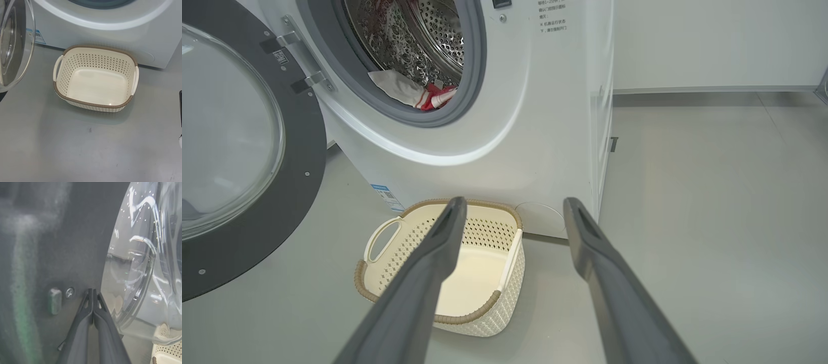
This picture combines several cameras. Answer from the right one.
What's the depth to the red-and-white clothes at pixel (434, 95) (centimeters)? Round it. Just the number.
45

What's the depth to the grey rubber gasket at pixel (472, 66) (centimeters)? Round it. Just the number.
32

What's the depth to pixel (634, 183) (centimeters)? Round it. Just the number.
60

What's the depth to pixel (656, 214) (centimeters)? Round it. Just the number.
52

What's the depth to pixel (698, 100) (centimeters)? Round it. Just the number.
79

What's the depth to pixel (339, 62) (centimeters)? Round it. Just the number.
41

